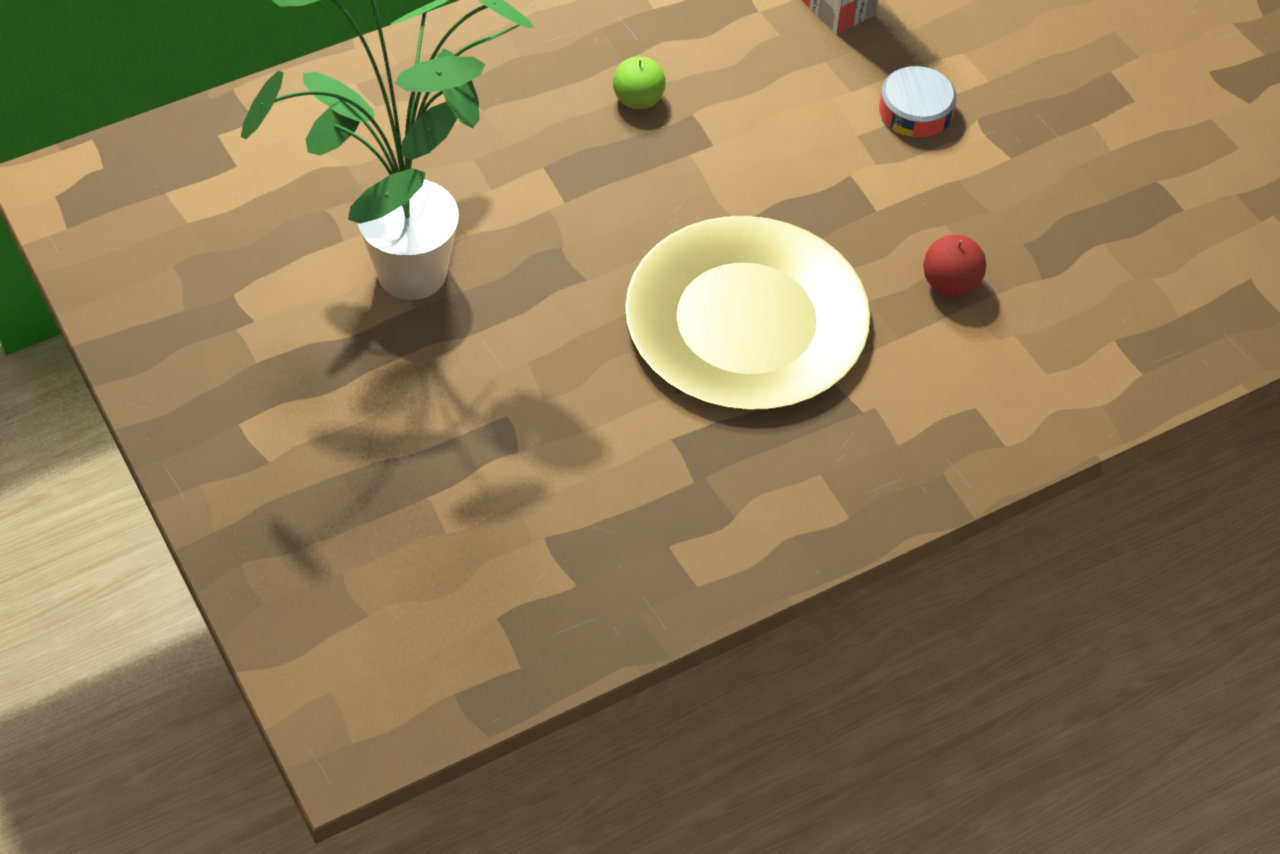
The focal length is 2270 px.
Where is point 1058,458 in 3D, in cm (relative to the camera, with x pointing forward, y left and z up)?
(232.3, -42.9, -3.2)

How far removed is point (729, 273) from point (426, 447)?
390 millimetres

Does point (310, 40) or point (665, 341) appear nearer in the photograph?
point (665, 341)

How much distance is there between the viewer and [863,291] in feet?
7.93

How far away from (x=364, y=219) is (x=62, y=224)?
42.7 cm

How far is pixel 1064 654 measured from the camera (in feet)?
9.70

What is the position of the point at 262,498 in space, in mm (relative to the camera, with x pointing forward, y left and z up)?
(2264, 377, -71)

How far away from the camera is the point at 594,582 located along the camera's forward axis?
2.22 meters

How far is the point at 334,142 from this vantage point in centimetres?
228.8

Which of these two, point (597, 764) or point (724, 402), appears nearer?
point (724, 402)

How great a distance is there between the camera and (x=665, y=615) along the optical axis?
2.20 meters

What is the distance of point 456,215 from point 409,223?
5.0cm

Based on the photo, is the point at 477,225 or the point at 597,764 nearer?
the point at 477,225

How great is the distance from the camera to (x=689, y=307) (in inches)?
95.09

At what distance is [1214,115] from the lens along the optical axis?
2606 mm

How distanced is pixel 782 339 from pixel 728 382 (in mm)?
86

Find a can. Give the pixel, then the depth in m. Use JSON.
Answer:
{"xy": [917, 101], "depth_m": 2.555}

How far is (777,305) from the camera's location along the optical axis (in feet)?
7.94
